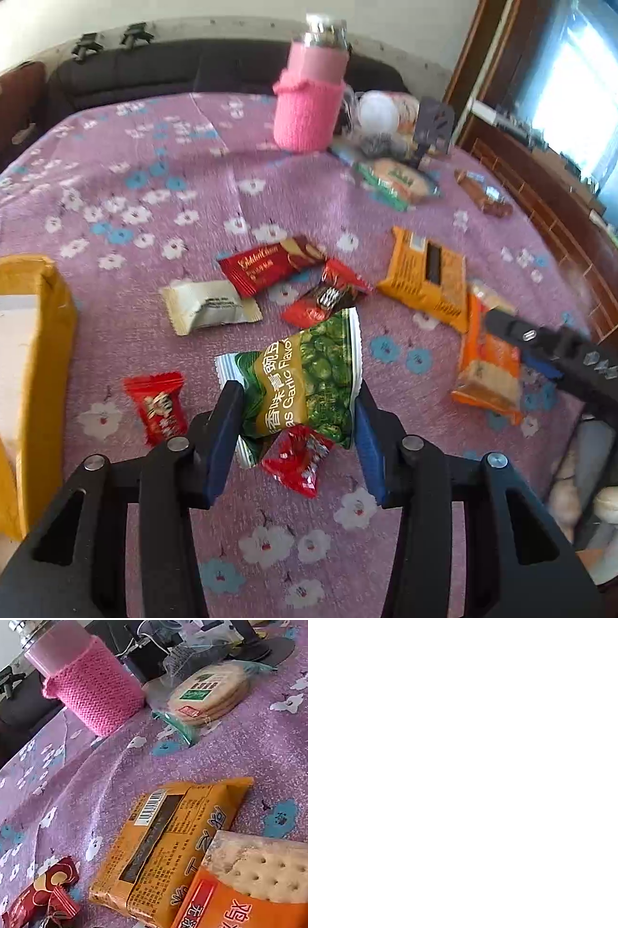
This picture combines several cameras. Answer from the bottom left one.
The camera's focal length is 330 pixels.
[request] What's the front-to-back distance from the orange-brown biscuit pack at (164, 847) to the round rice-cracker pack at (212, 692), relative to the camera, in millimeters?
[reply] 102
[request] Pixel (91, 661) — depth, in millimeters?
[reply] 340
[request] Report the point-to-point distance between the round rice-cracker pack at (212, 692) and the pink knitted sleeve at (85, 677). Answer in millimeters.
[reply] 146
